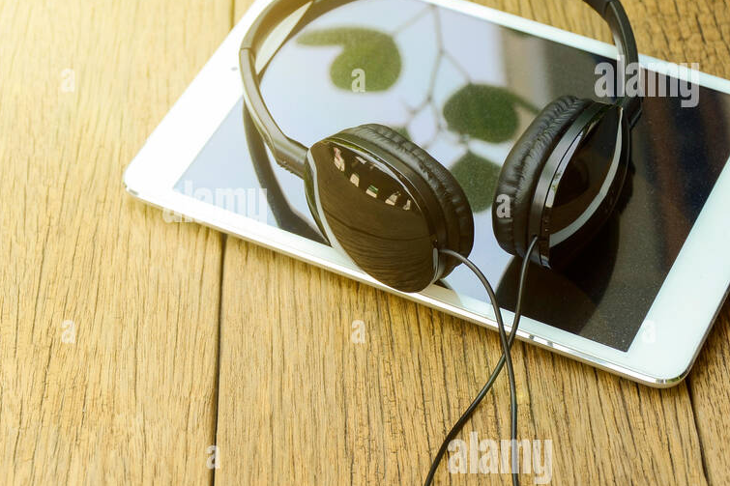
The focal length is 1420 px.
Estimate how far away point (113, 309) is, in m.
0.481
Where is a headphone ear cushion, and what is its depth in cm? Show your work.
Location: (529, 170)
Edge pixels: (499, 244), (562, 96)
Size in the image = √((562 - 499)² + (244 - 96)²) = 161 px
True size ≈ 5.0 cm
Depth = focal length · true size / size in the image = 1420 · 5.0 / 161 = 44.1 cm
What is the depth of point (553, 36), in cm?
53.3
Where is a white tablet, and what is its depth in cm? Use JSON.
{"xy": [475, 131], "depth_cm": 50.9}
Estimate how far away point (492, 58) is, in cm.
53.0
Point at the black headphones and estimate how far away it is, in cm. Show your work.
Location: (424, 192)
Edge pixels: (266, 144), (628, 140)
Size in the image = √((628 - 266)² + (144 - 140)²) = 362 px
True size ≈ 11.4 cm
Depth = focal length · true size / size in the image = 1420 · 11.4 / 362 = 44.7 cm
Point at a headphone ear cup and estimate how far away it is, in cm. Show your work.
Location: (389, 205)
Edge pixels: (318, 141), (452, 268)
Size in the image = √((452 - 318)² + (268 - 141)²) = 185 px
True size ≈ 5.7 cm
Depth = focal length · true size / size in the image = 1420 · 5.7 / 185 = 43.8 cm
